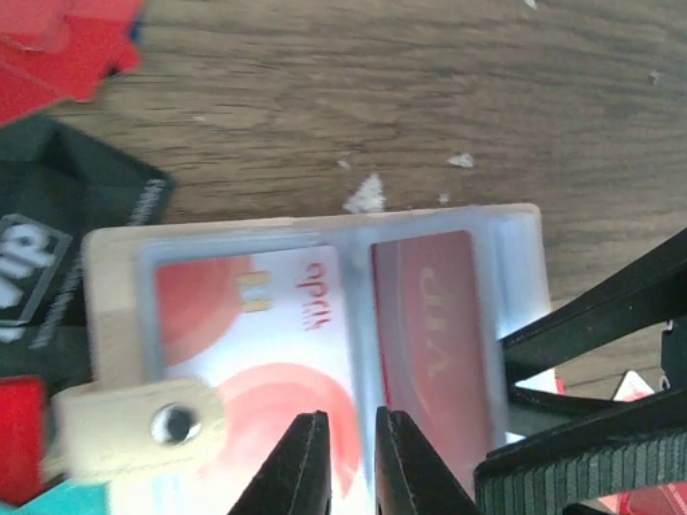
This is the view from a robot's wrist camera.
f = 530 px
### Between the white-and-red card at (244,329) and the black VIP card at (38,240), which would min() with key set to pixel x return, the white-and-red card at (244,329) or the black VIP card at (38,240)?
the black VIP card

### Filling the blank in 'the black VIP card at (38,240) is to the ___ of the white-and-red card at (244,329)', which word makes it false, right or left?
right

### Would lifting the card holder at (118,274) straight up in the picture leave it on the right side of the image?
no

